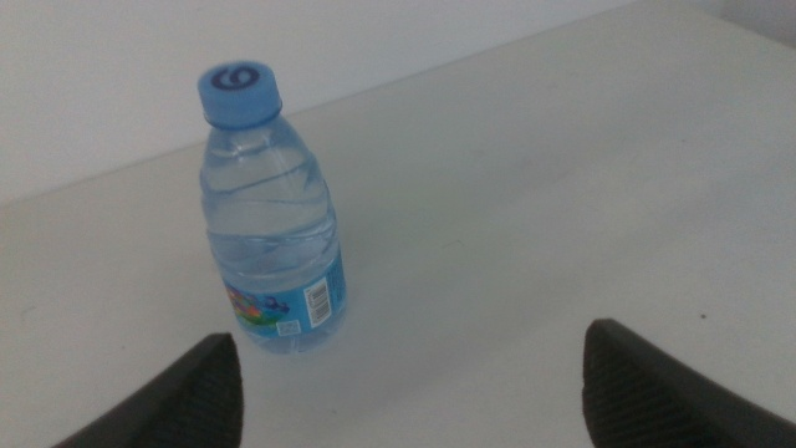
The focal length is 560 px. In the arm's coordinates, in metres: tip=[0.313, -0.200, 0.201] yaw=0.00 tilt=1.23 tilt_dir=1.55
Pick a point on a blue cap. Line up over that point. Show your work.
Blue cap: pixel (239, 93)
Spot straight below the gripper: below the picture
Error right in the picture ~ -0.065 m
Error up in the picture ~ 0.134 m
Picture right, in the arm's axes = (cos(yaw), sin(yaw)) = (cos(0.00), sin(0.00)) = (1.000, 0.000)
Picture up, in the arm's axes = (-sin(yaw), cos(yaw)) = (0.000, 1.000)
Move = error right * picture right + error up * picture up = -0.065 * (1.000, 0.000) + 0.134 * (0.000, 1.000) = (-0.065, 0.134) m
Target = tip + move = (0.313, -0.200) + (-0.065, 0.134) = (0.248, -0.066) m
Length of the move = sqrt((-0.065)**2 + 0.134**2) = 0.149 m
Lined up already (within 0.02 m)? 0.149 >= 0.02, so no
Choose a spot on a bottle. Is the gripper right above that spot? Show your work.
Bottle: pixel (296, 274)
Spot straight below the gripper: below the picture
Error right in the picture ~ -0.051 m
Error up in the picture ~ 0.123 m
Picture right, in the arm's axes = (cos(yaw), sin(yaw)) = (cos(0.00), sin(0.00)) = (1.000, 0.000)
Picture up, in the arm's axes = (-sin(yaw), cos(yaw)) = (0.000, 1.000)
Move = error right * picture right + error up * picture up = -0.051 * (1.000, 0.000) + 0.123 * (0.000, 1.000) = (-0.051, 0.123) m
Target = tip + move = (0.313, -0.200) + (-0.051, 0.123) = (0.262, -0.077) m
Length of the move = sqrt((-0.051)**2 + 0.123**2) = 0.133 m
Lined up (within 0.02 m)? 0.133 >= 0.02, so no
